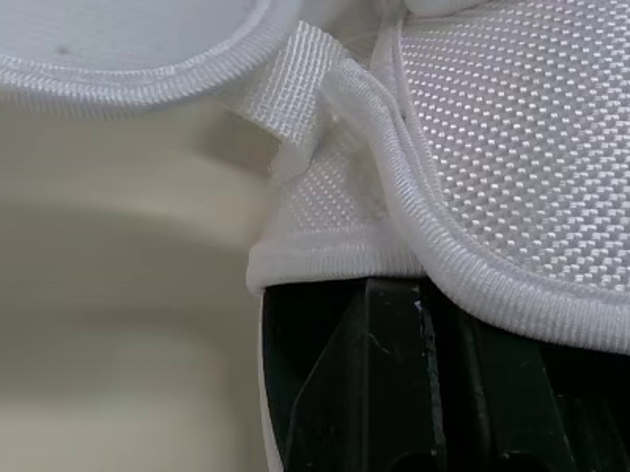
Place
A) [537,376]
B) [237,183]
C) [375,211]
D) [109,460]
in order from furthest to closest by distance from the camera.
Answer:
[237,183], [109,460], [375,211], [537,376]

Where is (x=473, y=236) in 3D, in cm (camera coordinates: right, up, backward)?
(1.8, 0.0, -6.8)

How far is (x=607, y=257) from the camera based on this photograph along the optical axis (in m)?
0.062

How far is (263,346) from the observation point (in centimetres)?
10.2

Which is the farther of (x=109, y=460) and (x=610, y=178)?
(x=109, y=460)

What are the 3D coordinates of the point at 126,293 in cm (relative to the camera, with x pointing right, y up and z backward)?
(-3.9, -1.2, -13.6)

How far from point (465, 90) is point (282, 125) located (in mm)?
29

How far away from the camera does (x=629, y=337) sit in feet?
0.193

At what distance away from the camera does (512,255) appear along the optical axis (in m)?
0.065

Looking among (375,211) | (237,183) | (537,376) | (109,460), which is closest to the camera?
(537,376)

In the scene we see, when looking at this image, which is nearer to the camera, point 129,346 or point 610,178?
point 610,178

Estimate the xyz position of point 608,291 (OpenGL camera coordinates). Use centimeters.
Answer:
(3.0, -0.6, -6.0)

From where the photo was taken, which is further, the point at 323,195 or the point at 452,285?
the point at 323,195

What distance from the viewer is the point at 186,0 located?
0.094 metres

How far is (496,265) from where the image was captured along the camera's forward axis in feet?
0.213

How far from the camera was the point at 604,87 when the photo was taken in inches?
2.76

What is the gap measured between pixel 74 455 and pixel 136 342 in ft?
0.076

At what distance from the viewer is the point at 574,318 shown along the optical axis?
0.061 meters

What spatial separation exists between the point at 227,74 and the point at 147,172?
0.259 feet

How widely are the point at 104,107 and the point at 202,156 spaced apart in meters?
0.077

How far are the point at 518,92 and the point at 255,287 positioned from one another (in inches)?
2.05

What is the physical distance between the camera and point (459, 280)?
0.214 ft
